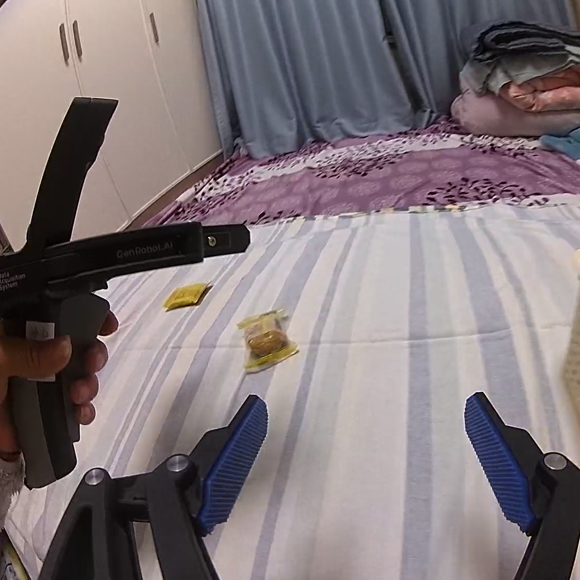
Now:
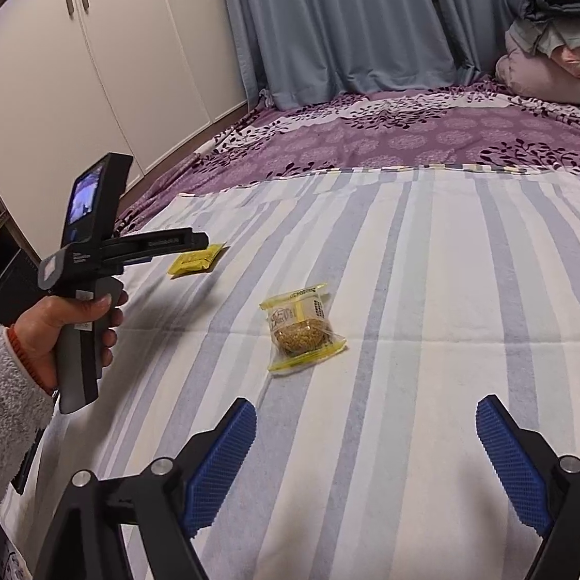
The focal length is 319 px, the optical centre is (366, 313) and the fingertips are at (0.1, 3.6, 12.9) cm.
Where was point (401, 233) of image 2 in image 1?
[343, 269]
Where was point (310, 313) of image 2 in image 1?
[272, 327]
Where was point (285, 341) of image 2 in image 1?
[255, 347]
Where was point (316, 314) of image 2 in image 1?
[276, 327]
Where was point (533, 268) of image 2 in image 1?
[440, 287]
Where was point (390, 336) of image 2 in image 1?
[328, 342]
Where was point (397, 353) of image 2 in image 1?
[333, 352]
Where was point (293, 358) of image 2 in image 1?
[260, 358]
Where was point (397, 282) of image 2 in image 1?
[336, 305]
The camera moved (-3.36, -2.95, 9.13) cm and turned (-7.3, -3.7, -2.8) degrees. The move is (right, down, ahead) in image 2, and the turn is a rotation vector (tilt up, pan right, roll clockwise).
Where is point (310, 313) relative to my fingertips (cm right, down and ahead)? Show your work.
In image 1: (272, 327)
Lens distortion: small
Without the rotation = (272, 327) rotated by (7.3, 3.7, 2.8) degrees = (294, 282)
Disparity in y = 282 - 313 = -31 px
Pixels from centre = 282 - 313 = -31 px
Depth = (focal length · move down - pixels from centre · move ahead) / disparity = (319 · (-2.95) - (-31) · 9.13) / (-31) = (-941.05 - (-283.03)) / (-31) = -658.02 / (-31) = 21.2 cm
Right of the camera = (x - centre x) · depth / focal length = (310 - 366) · 21.2 / 319 = -3.7 cm
Down from the camera = (y - centre y) · depth / focal length = (313 - 313) · 21.2 / 319 = 0.0 cm
Offset = (right, down, depth) - fingertips = (-3.7, 0.0, 21.2) - (0.1, 3.6, 12.9) = (-3.8, -3.6, 8.3) cm
Would closing now pinch that exact spot? no
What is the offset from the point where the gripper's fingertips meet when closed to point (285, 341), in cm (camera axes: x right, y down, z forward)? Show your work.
In image 1: (255, 347)
Lens distortion: small
Without the rotation = (255, 347) rotated by (7.3, 3.7, 2.8) degrees = (278, 301)
Disparity in y = 301 - 341 = -40 px
Pixels from centre = 301 - 313 = -12 px
Depth = (focal length · move down - pixels from centre · move ahead) / disparity = (319 · (-2.95) - (-12) · 9.13) / (-40) = (-941.05 - (-109.56)) / (-40) = -831.49 / (-40) = 20.8 cm
Right of the camera = (x - centre x) · depth / focal length = (285 - 366) · 20.8 / 319 = -5.3 cm
Down from the camera = (y - centre y) · depth / focal length = (341 - 313) · 20.8 / 319 = 1.8 cm
Offset = (right, down, depth) - fingertips = (-5.3, 1.8, 20.8) - (0.1, 3.6, 12.9) = (-5.4, -1.8, 7.9) cm
Would closing now pinch that exact spot? no
